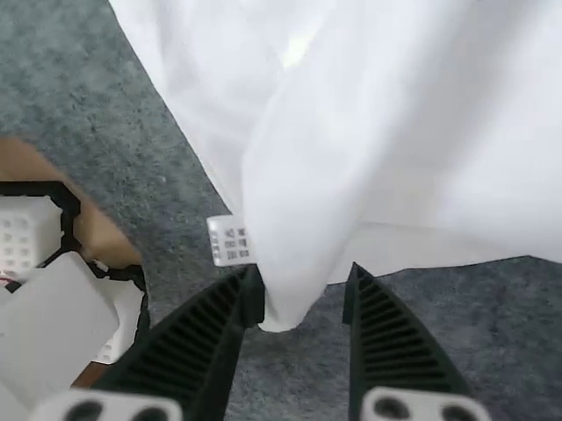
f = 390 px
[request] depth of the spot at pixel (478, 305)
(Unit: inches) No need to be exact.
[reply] I'd say 6 in.
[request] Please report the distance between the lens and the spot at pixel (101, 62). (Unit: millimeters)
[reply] I'd estimate 141 mm.
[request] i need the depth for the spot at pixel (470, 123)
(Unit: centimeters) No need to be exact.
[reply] It's roughly 11 cm from the lens.
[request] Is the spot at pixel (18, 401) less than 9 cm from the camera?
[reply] No.
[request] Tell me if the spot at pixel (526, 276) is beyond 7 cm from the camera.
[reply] Yes.
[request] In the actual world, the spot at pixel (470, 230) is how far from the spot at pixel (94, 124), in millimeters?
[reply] That's roughly 143 mm.
